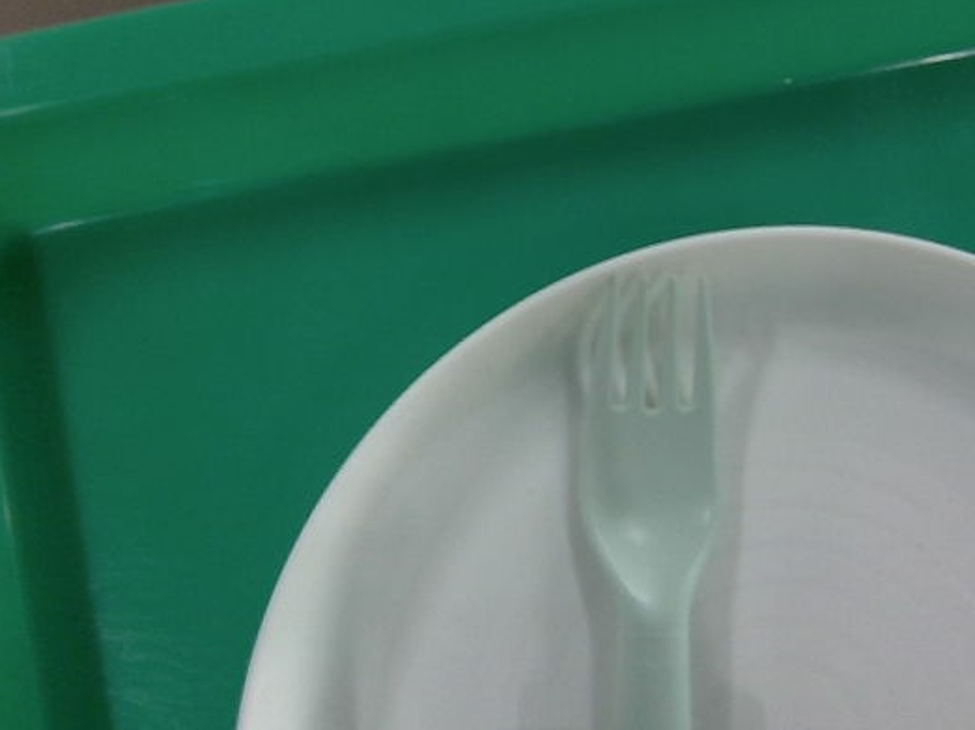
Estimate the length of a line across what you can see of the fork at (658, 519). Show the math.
Actual size ≈ 2.3 cm
Opposite edges: (581, 519), (714, 519)
Apparent size = 714 - 581 = 133 px
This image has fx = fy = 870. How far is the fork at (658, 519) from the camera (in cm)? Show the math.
Depth = focal length · actual size / apparent size = 870 · 2.3 / 133 = 15.0 cm
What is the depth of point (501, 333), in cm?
14.5
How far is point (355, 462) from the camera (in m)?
0.141
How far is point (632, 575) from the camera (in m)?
0.152
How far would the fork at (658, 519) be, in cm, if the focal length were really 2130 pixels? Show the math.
Depth = focal length · actual size / apparent size = 2130 · 2.3 / 133 = 36.8 cm
